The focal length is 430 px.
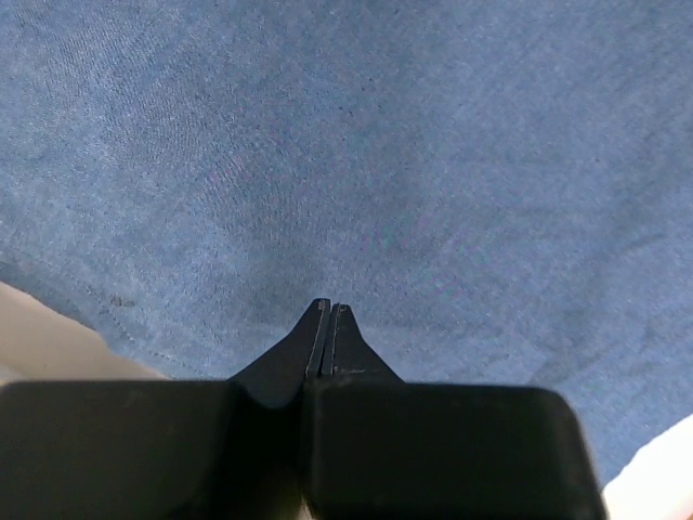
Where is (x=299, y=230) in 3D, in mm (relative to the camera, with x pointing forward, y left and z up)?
(168, 19, 13)

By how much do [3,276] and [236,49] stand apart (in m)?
0.12

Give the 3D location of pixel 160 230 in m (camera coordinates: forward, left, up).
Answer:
(0.162, 0.071, 0.013)

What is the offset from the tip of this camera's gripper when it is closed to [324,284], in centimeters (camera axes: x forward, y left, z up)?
(2.7, 0.3, 0.8)

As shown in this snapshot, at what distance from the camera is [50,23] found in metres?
0.14

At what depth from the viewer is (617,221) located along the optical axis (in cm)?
17.7

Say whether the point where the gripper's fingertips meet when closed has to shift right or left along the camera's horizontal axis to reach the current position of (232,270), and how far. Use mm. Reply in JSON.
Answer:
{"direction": "left", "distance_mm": 39}

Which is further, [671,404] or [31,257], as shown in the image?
[671,404]

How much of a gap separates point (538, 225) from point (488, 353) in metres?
0.06

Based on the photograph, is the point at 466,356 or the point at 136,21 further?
the point at 466,356

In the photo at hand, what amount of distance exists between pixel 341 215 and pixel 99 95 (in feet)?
0.31

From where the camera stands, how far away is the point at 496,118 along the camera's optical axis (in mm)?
158

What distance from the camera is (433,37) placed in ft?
0.48

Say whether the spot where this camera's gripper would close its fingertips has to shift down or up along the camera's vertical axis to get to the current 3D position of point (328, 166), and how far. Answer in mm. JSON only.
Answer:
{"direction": "up", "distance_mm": 54}

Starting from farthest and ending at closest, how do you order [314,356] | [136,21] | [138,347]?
[138,347] > [136,21] > [314,356]

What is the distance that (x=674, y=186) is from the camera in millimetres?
174

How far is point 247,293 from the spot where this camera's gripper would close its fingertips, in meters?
0.04

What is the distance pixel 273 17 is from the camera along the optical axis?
0.14 m

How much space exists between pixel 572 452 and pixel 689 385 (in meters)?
0.24

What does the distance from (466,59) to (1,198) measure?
6.90 inches

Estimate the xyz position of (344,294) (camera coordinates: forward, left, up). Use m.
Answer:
(0.178, 0.001, -0.013)

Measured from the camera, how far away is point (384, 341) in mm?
187

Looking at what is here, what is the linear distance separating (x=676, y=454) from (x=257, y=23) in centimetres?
31.5

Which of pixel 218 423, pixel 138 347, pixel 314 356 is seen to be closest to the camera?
pixel 218 423

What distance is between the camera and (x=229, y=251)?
16.7cm

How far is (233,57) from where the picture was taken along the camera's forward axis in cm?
14.6

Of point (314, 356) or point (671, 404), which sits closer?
point (314, 356)
